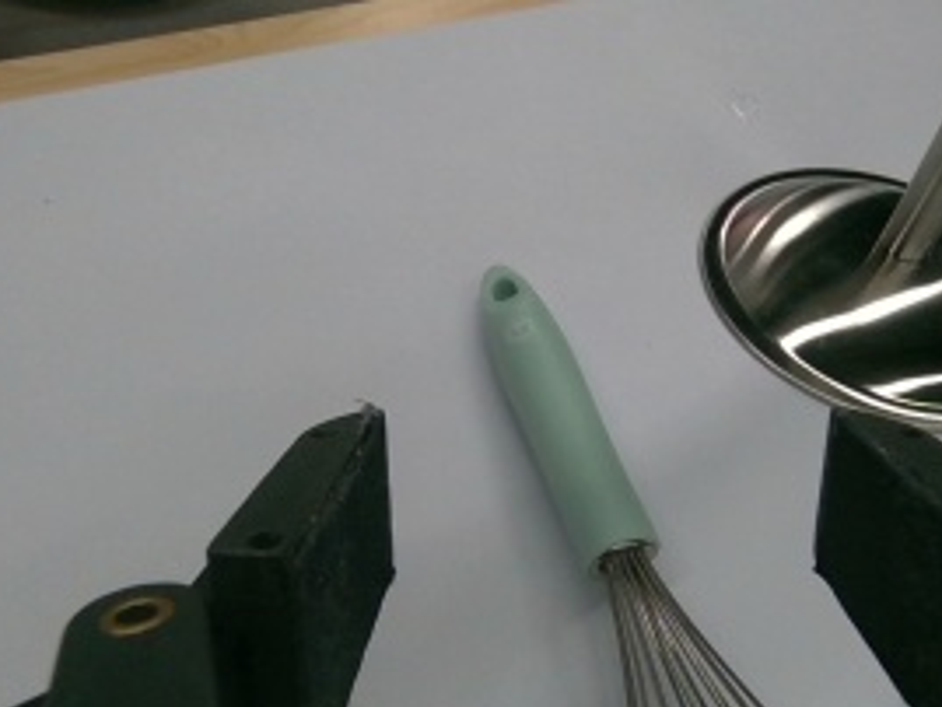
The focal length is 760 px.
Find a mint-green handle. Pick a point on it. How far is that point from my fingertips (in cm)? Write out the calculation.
Where the fingertips would meet: at (590, 470), depth ≈ 11.4 cm
Mint-green handle: at (537, 372), depth ≈ 23.7 cm
Forward = object depth − fingertip depth = 23.7 − 11.4 = 12.3 cm
Right of the fingertips ≈ -0.6 cm
Down from the fingertips ≈ -2.2 cm
Straight-line distance = √(forward² + right² + down²) = √(12.3² + (-0.6)² + (-2.2)²) = 12.5 cm
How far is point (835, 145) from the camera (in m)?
0.363
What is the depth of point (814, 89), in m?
0.392
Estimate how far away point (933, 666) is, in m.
0.079
